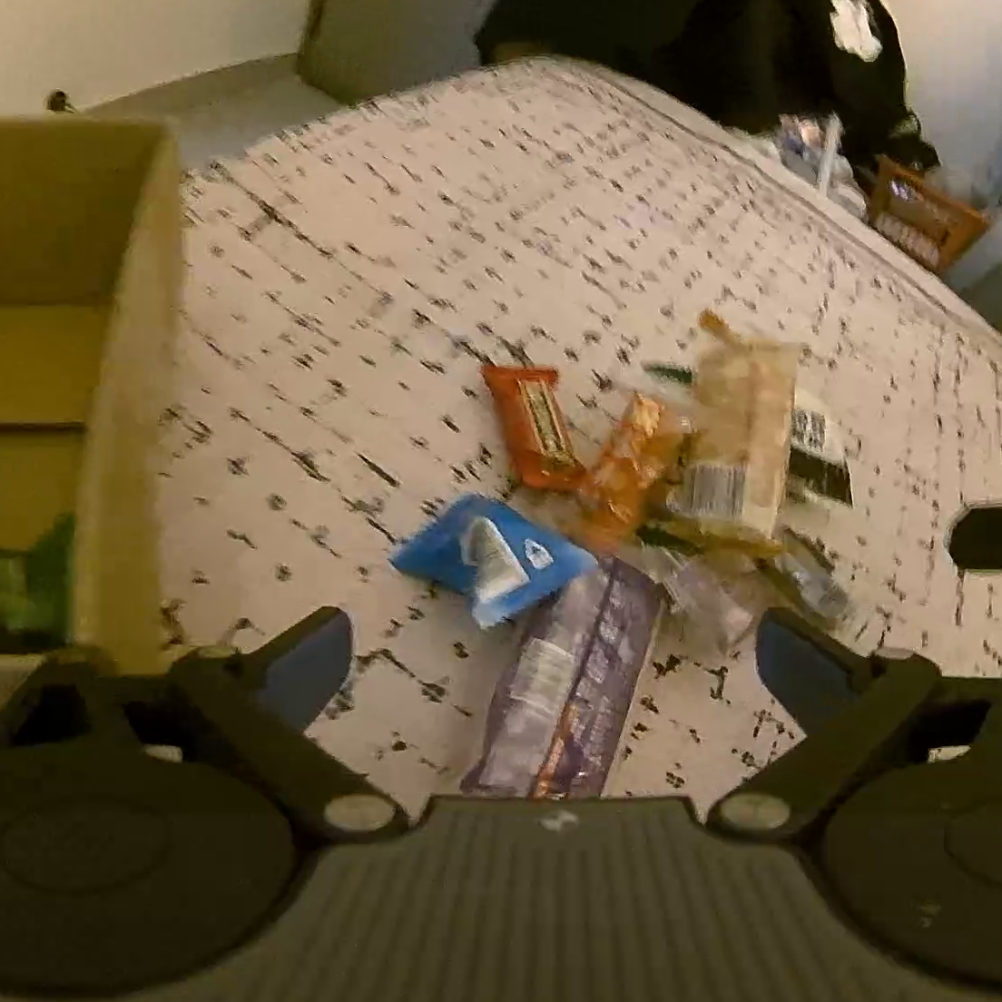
1. Edge to edge, how wide is the orange wrapper at pixel (531,419)?
25 mm
2. What's the as-the-crow-flies distance from the crinkly blue-and-white snack packet at pixel (481,551) to the orange wrapper at pixel (531,419)?
77 mm
3. Checking: how far is the orange basket from my camera right now?
611 mm
4. Find the depth of the crinkly blue-and-white snack packet.
217 mm
5. what depth is the orange wrapper at pixel (531,419) at
278 mm
